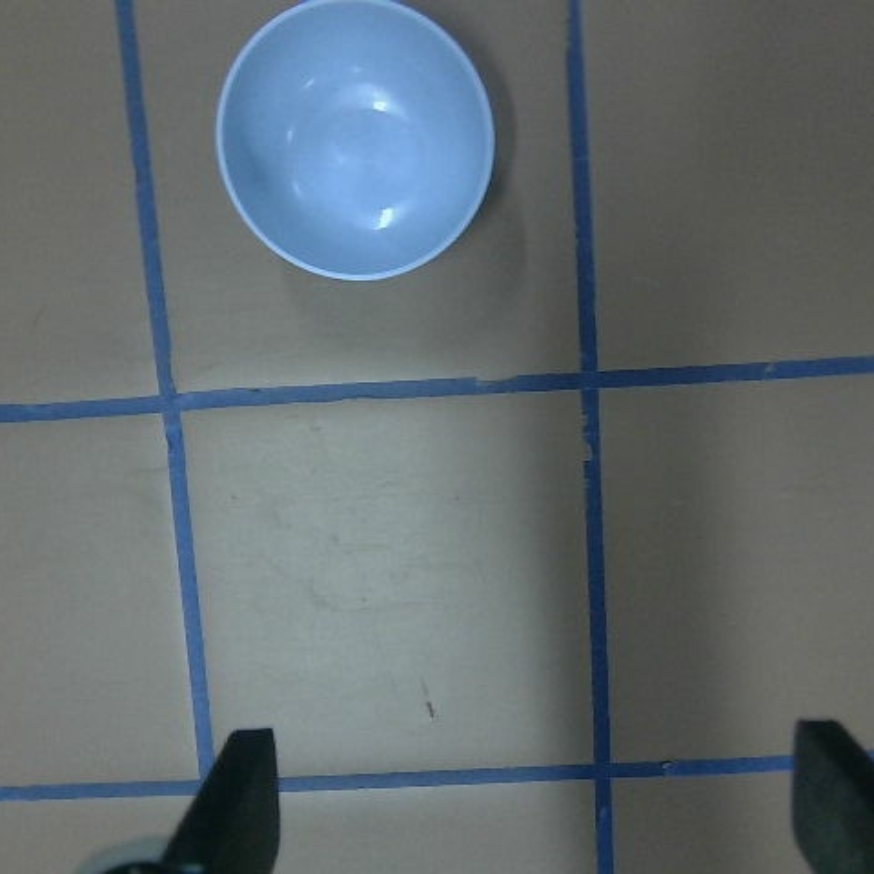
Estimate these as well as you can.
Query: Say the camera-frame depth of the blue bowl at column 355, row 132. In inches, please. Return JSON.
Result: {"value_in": 17.8}
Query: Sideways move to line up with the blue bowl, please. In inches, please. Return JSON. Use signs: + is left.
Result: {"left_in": 2.9}
